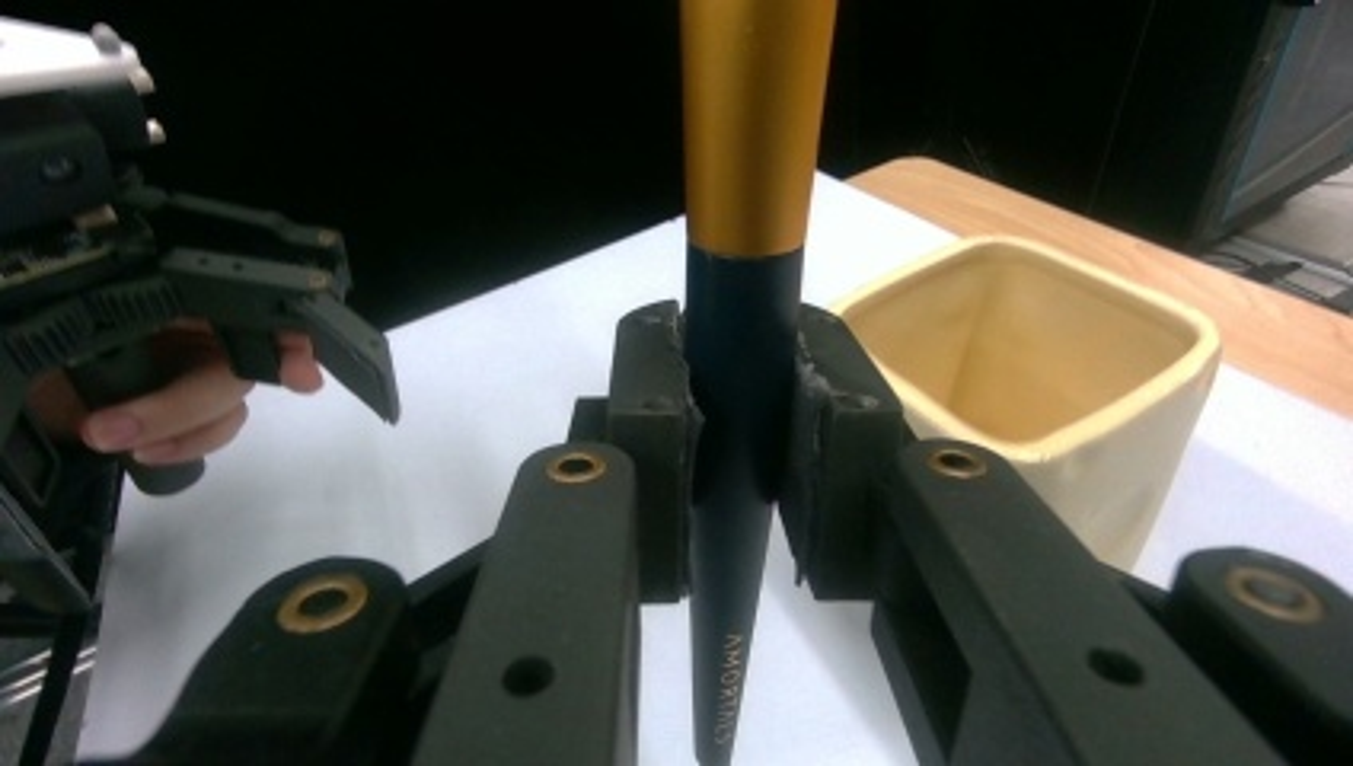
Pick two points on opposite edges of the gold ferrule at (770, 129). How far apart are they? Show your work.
True size ≈ 1.4 cm
Opposite edges: (684, 129), (818, 129)
Size in pixels = 818 − 684 = 134 px
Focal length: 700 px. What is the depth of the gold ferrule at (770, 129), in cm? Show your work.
Distance = focal length × true size / size in pixels = 700 × 1.4 / 134 = 7.3 cm
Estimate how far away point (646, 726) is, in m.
0.234
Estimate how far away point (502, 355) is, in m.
0.417
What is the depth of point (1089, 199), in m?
1.283
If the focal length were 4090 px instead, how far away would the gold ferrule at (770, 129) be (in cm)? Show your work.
Distance = focal length × true size / size in pixels = 4090 × 1.4 / 134 = 42.7 cm
